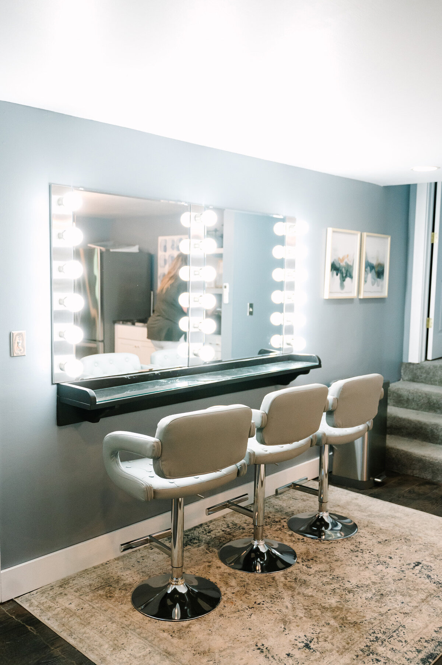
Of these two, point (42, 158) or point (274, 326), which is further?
point (274, 326)

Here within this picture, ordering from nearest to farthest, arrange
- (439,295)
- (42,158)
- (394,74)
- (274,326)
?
(394,74), (42,158), (274,326), (439,295)

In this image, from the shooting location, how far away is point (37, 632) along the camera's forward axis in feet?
7.23

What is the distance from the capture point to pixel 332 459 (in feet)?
13.2

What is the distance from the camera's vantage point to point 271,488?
12.0 feet

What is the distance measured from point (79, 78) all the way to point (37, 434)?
59.3 inches

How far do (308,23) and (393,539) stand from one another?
2650mm

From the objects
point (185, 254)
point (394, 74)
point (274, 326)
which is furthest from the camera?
point (274, 326)

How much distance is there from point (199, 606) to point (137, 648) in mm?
345

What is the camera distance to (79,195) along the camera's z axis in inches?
98.4

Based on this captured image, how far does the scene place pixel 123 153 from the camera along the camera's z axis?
105 inches

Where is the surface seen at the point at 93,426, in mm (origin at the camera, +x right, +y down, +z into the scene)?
(-625, 461, 2662)

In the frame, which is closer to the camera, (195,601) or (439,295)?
(195,601)

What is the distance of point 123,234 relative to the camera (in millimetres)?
2672

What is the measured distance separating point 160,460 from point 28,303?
92 centimetres

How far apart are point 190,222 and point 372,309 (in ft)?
6.83

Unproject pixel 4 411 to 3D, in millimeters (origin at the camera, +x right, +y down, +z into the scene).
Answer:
(-934, 342, 2344)

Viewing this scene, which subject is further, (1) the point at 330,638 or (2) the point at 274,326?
(2) the point at 274,326

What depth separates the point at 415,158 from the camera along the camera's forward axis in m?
3.32

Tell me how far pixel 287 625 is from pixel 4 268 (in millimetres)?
1919

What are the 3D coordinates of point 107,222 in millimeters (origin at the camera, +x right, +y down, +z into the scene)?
(-545, -524, 2596)

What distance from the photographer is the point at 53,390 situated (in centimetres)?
251

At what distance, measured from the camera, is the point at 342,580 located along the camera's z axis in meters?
2.64
